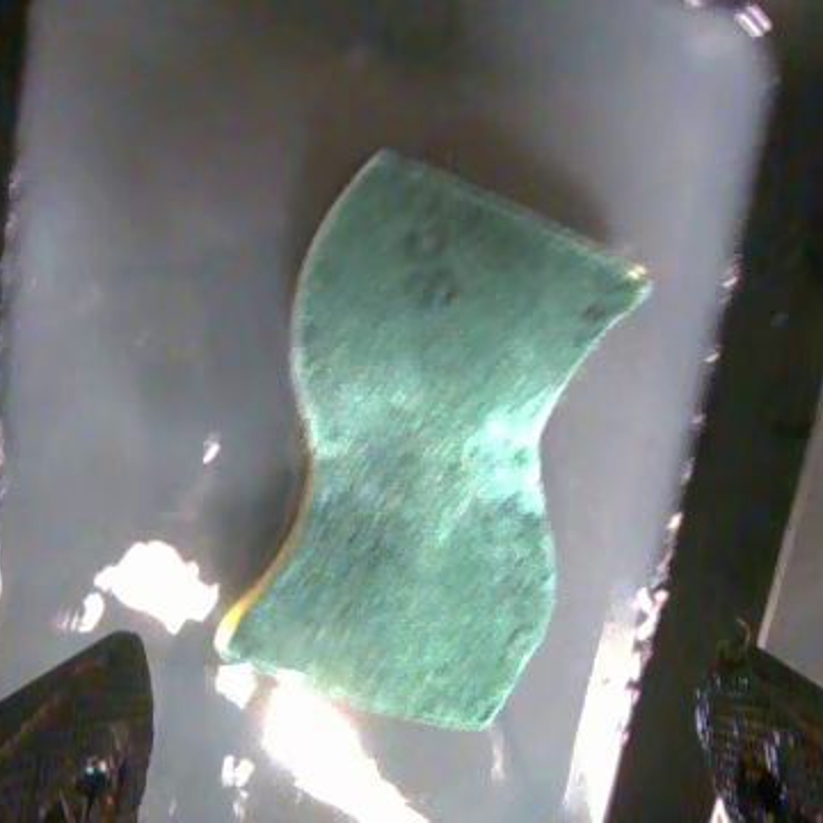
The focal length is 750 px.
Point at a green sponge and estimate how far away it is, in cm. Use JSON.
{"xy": [460, 300], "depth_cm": 15.2}
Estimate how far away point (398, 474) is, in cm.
16.2
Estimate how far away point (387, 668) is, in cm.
16.7
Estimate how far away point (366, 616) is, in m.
0.166
